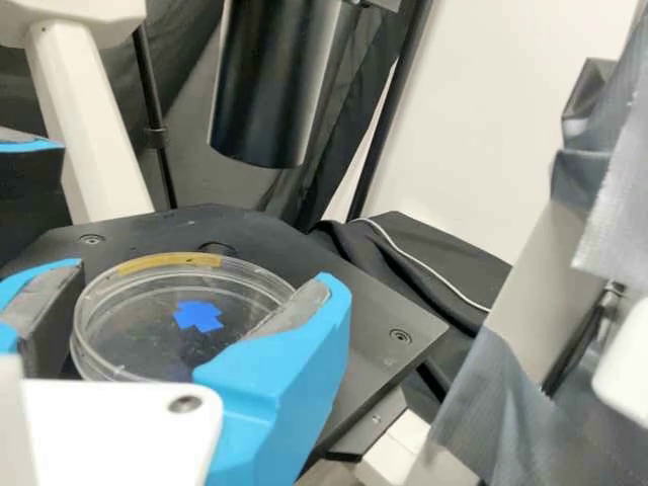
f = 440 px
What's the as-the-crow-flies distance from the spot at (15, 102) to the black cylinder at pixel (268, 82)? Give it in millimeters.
777
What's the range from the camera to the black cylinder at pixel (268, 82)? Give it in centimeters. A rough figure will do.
18
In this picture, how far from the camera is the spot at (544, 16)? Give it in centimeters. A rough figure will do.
77
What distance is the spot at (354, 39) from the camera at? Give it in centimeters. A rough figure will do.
91
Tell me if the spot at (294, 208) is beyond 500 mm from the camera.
yes
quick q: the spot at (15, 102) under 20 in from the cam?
no
